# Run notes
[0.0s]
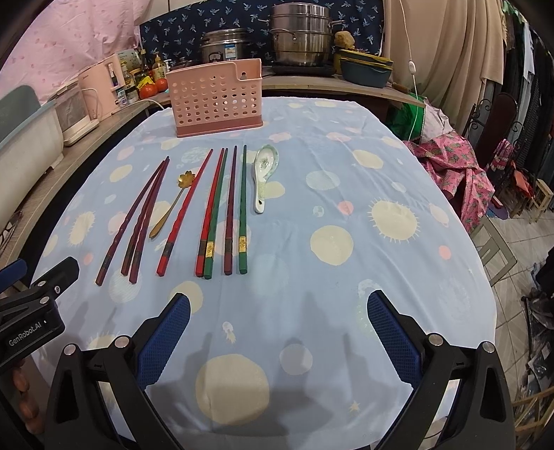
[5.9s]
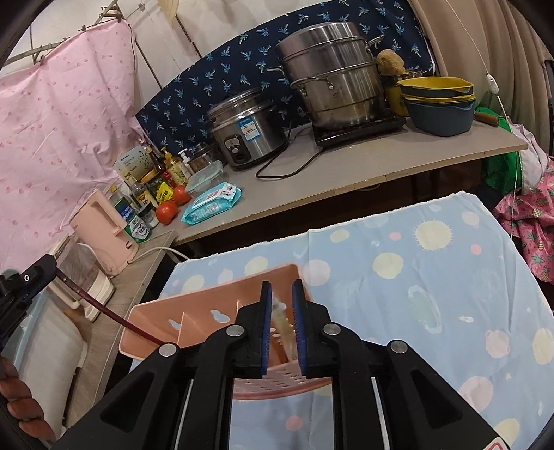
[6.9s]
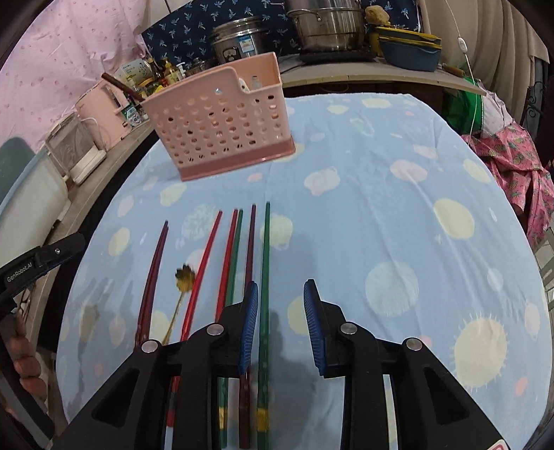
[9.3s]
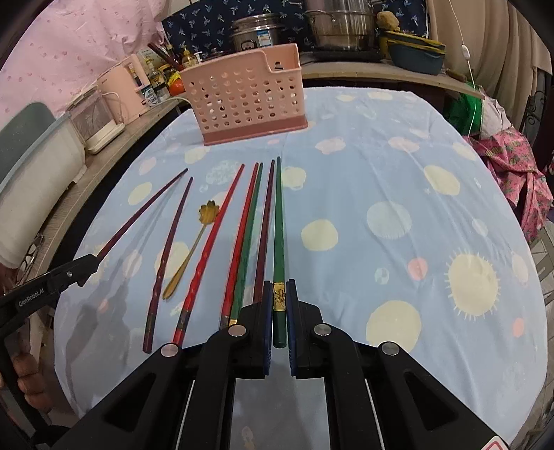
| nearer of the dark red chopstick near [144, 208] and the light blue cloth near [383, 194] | The light blue cloth |
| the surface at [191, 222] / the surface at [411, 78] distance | 716 mm |
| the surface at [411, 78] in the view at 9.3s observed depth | 464 mm |
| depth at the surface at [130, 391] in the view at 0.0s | 39 mm |
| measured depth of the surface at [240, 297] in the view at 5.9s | 178 mm |
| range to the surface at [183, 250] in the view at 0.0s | 215 mm |
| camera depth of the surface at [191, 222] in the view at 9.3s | 244 mm |
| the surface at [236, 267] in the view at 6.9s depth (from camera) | 203 mm |
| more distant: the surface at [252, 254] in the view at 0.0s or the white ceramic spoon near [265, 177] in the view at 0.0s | The white ceramic spoon near [265, 177] in the view at 0.0s |
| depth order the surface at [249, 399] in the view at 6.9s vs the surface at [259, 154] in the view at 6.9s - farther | The surface at [259, 154] in the view at 6.9s |
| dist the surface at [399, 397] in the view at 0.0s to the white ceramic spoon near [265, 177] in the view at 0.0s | 295 mm |
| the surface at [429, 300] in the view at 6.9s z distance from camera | 137 mm |
